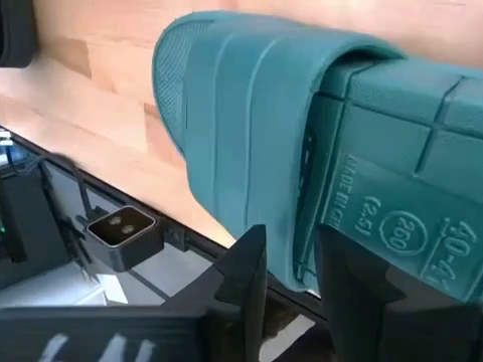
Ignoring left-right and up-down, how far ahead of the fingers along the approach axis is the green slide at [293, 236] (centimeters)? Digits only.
1.0
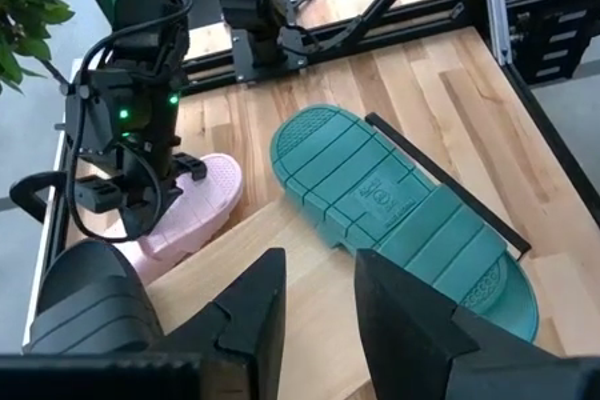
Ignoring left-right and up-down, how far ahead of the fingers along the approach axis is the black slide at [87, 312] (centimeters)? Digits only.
18.5
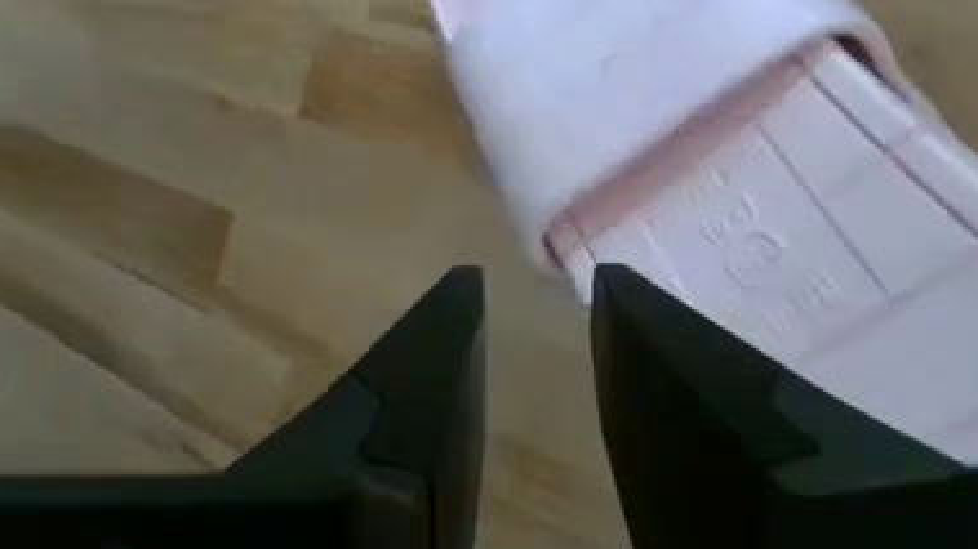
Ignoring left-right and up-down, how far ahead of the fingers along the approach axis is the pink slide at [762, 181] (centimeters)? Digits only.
7.8
